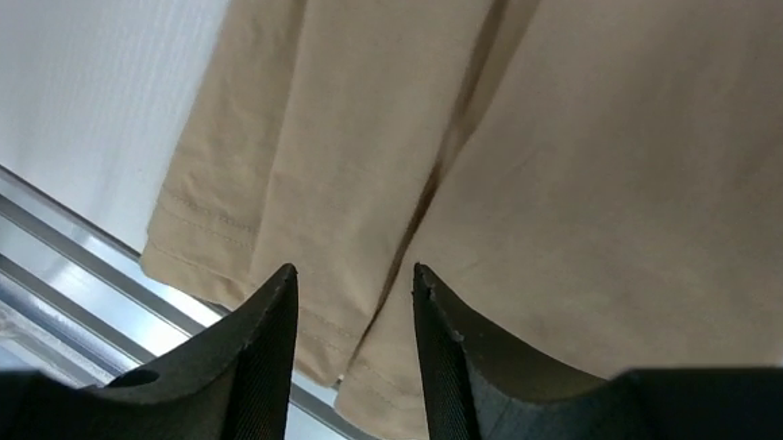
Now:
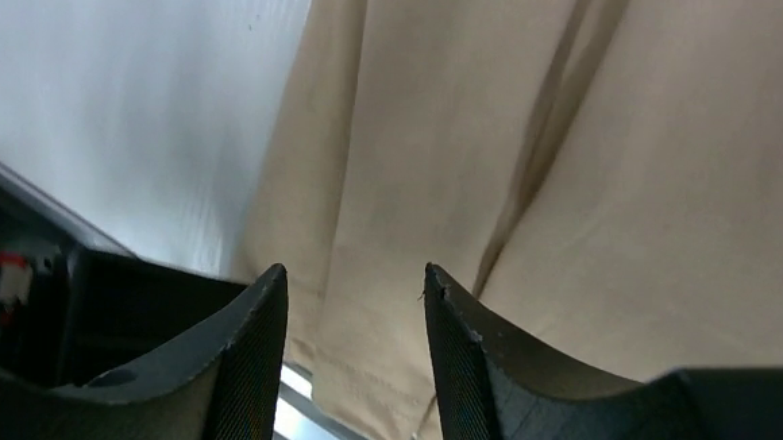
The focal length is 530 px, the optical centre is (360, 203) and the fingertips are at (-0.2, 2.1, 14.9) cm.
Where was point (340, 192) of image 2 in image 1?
[281, 118]
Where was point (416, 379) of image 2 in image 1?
[350, 312]
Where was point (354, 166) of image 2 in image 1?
[296, 90]
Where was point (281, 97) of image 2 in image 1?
[223, 16]
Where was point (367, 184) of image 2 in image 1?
[309, 109]
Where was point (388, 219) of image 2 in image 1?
[328, 146]
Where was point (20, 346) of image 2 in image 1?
out of view
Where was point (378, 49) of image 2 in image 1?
out of view
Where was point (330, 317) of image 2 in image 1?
[262, 252]
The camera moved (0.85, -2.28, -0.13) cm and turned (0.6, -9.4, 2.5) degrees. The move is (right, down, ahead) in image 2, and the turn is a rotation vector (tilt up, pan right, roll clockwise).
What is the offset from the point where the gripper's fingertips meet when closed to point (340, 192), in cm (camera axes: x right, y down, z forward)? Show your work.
Match in image 1: (281, 118)
Lens distortion: small
With the camera's turn undone = (281, 118) rotated by (-0.6, 9.4, -2.5) degrees = (365, 126)
Disparity in y = 126 − 192 = -66 px
Pixels from centre = 126 − 203 = -77 px
Depth = (focal length × move down − pixels from centre × move ahead) / disparity = (530 × (-2.28) − (-77) × (-0.13)) / (-66) = (-1208.4 − 10.01) / (-66) = -1218.41 / (-66) = 18.5 cm
Right of the camera = (x − centre x) × depth / focal length = (340 − 360) × 18.5 / 530 = -0.7 cm
Down from the camera = (y − centre y) × depth / focal length = (192 − 203) × 18.5 / 530 = -0.4 cm
From the fingertips = (right, down, depth) − fingertips = (-0.7, -0.4, 18.5) − (-0.2, 2.1, 14.9) = (-0.5, -2.5, 3.6) cm
Between the fingers? no
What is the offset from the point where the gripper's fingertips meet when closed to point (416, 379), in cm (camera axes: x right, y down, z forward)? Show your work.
Match in image 1: (350, 312)
Lens distortion: small
With the camera's turn undone = (350, 312) rotated by (-0.6, 9.4, -2.5) degrees = (443, 317)
Disparity in y = 317 − 379 = -62 px
Pixels from centre = 317 − 203 = 114 px
Depth = (focal length × move down − pixels from centre × move ahead) / disparity = (530 × (-2.28) − 114 × (-0.13)) / (-62) = (-1208.4 − (-14.82)) / (-62) = -1193.58 / (-62) = 19.3 cm
Right of the camera = (x − centre x) × depth / focal length = (416 − 360) × 19.3 / 530 = 2.0 cm
Down from the camera = (y − centre y) × depth / focal length = (379 − 203) × 19.3 / 530 = 6.4 cm
From the fingertips = (right, down, depth) − fingertips = (2.0, 6.4, 19.3) − (-0.2, 2.1, 14.9) = (2.2, 4.3, 4.4) cm
Between the fingers? no
